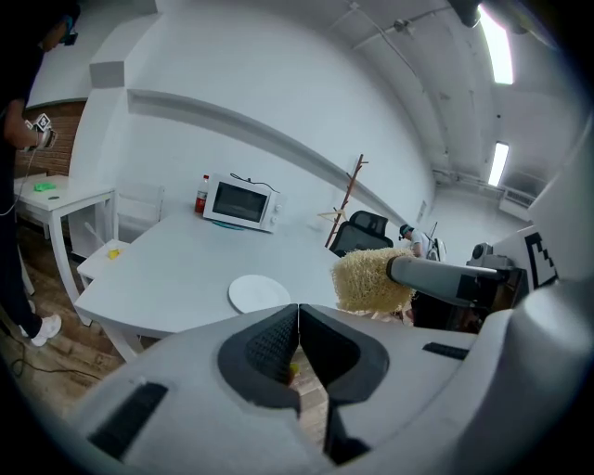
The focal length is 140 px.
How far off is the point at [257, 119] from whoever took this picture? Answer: The depth is 82.2 cm.
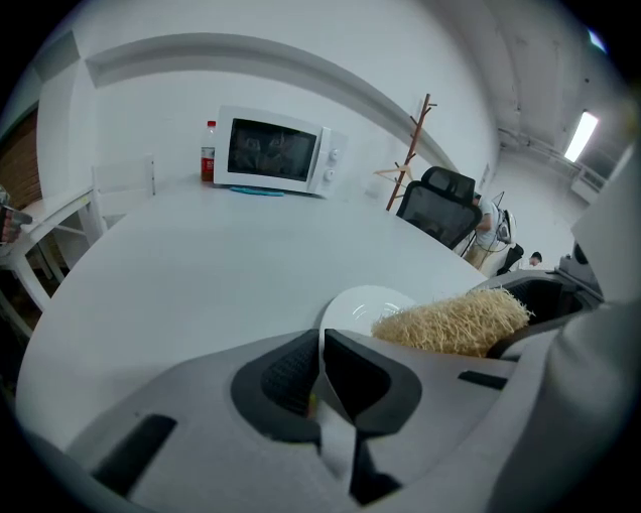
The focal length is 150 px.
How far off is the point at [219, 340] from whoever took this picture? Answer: The depth is 9.1 cm.
